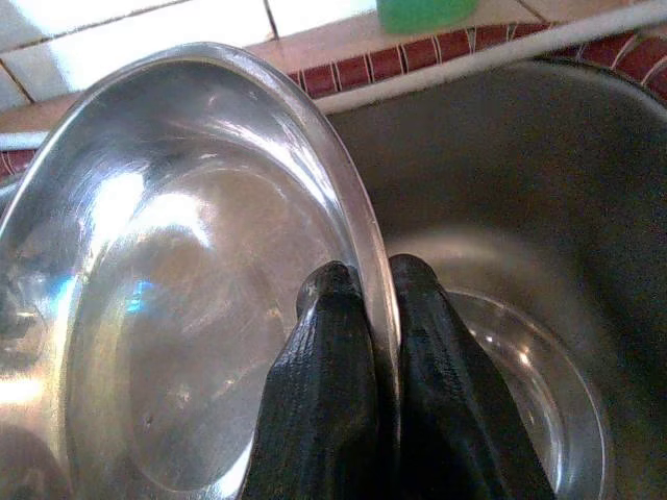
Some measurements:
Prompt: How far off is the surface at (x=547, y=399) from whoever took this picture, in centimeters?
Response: Close to 24.9 centimeters.

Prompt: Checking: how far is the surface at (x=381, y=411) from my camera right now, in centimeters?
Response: Roughly 6.8 centimeters from the viewpoint.

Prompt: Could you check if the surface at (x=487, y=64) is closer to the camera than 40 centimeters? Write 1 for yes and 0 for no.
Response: 1

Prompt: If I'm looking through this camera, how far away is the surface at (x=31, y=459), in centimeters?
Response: About 14.9 centimeters from the camera.

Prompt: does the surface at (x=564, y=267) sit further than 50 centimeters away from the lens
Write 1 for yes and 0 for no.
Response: 0

